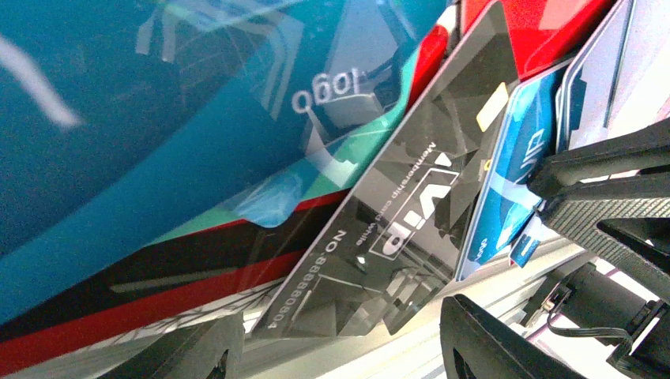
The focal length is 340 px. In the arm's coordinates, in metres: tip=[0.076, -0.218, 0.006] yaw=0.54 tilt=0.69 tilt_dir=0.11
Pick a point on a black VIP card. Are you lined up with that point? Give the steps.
Black VIP card: pixel (395, 229)
Where the gripper would land if lowered vertically: (343, 312)
Gap right in the picture ≈ 0.017 m
Gap up in the picture ≈ 0.022 m
Picture right, in the arm's axes = (cos(yaw), sin(yaw)) = (cos(0.54), sin(0.54)) = (0.858, 0.514)
Picture up, in the arm's axes = (-sin(yaw), cos(yaw)) = (-0.514, 0.858)
Move = gap right * picture right + gap up * picture up = 0.017 * (0.858, 0.514) + 0.022 * (-0.514, 0.858) = (0.003, 0.028) m
Goal = tip + move = (0.076, -0.218) + (0.003, 0.028) = (0.079, -0.190) m
Distance to move = sqrt(0.003^2 + 0.028^2) = 0.028 m
Lined up (within 0.02 m)? 0.028 >= 0.02, so no
